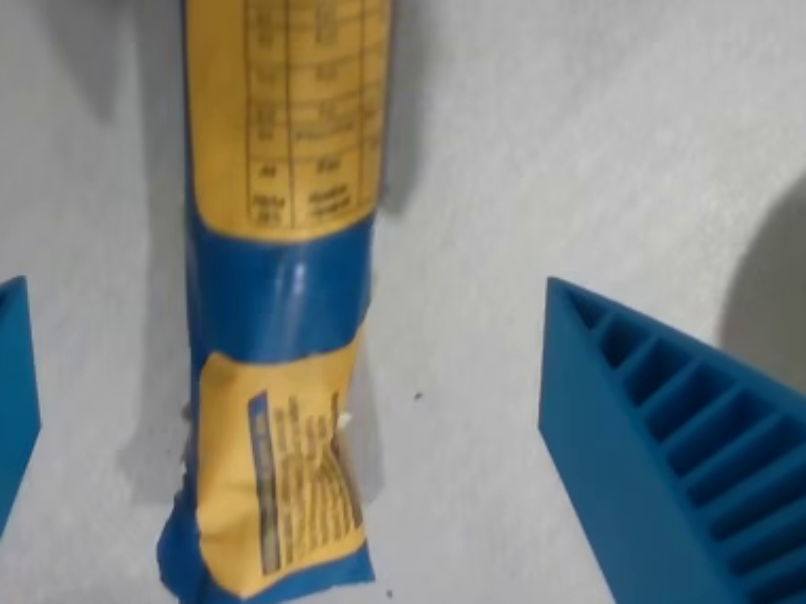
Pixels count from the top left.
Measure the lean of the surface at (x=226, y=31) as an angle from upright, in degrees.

roughly 60°

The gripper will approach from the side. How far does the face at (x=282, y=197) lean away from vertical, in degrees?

roughly 78°

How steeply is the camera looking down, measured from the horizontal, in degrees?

roughly 66°

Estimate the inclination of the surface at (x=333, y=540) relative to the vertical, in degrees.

roughly 61°

